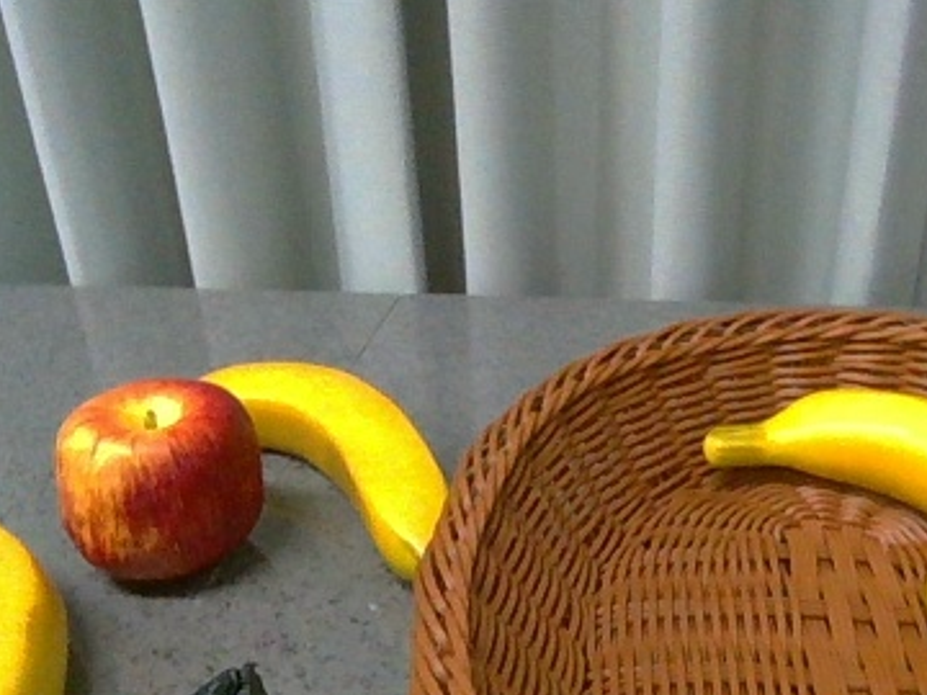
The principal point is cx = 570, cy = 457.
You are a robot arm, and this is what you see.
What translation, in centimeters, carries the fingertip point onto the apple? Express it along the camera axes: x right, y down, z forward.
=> (-14.8, -1.4, 25.0)
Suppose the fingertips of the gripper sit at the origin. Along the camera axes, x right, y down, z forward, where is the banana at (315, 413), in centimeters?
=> (-11.3, -4.1, 32.2)
